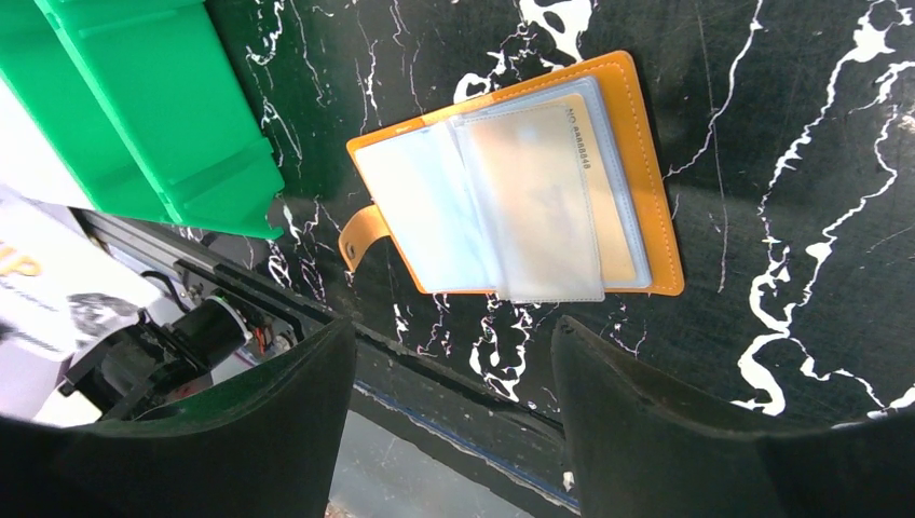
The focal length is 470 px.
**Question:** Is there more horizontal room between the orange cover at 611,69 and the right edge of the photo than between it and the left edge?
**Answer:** no

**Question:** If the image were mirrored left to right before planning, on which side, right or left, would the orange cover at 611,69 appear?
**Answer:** left

